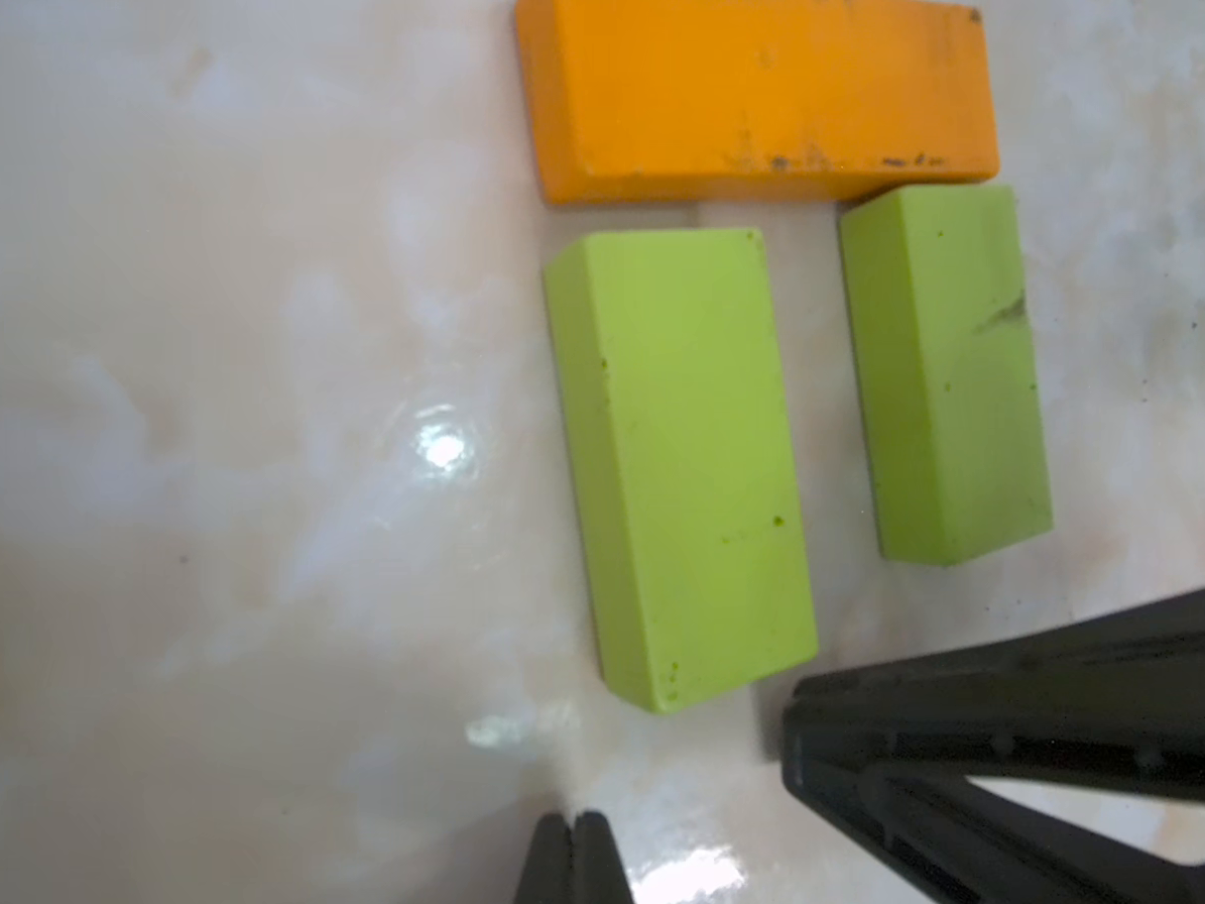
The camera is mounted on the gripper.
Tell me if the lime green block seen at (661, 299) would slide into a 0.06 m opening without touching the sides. Yes.
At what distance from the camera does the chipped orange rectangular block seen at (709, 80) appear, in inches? Roughly 4 in from the viewpoint.
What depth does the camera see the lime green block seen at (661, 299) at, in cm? The depth is 9 cm.
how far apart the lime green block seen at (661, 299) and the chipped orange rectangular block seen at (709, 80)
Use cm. ~3 cm
